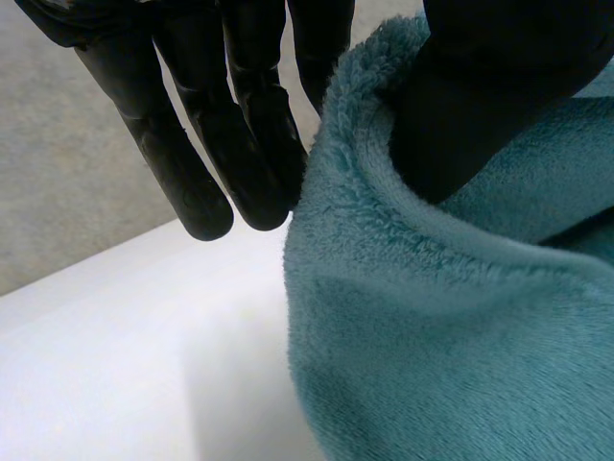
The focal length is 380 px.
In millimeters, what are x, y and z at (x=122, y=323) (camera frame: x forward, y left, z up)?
(398, 197, -95)

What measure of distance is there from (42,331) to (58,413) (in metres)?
0.17

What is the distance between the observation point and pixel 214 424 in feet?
0.83

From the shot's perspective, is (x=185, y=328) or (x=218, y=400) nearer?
(x=218, y=400)

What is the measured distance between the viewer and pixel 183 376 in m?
0.30

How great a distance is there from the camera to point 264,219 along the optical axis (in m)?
0.13

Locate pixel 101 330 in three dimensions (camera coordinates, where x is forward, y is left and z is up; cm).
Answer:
(39.6, 21.9, -10.3)

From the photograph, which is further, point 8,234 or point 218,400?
point 8,234

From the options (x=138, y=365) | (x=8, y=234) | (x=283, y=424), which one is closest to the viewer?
(x=283, y=424)

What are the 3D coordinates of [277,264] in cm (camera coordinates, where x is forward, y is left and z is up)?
(41.2, 3.3, -3.4)

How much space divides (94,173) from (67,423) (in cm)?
41.3

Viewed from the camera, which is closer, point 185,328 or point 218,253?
point 185,328

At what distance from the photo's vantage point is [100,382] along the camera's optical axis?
0.32 metres

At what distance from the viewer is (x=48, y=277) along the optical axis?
0.60 m

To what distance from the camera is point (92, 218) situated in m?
0.61

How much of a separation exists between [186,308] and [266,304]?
9.3cm

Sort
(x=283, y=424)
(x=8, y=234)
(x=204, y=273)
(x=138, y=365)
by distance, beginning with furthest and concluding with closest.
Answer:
(x=8, y=234)
(x=204, y=273)
(x=138, y=365)
(x=283, y=424)

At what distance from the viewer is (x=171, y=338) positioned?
0.35 meters

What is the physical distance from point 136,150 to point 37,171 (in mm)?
142

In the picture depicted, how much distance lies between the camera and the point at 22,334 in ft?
1.45

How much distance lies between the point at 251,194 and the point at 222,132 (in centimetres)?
2.4

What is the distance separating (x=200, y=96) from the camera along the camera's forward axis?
12.8cm

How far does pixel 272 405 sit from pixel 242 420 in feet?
0.07
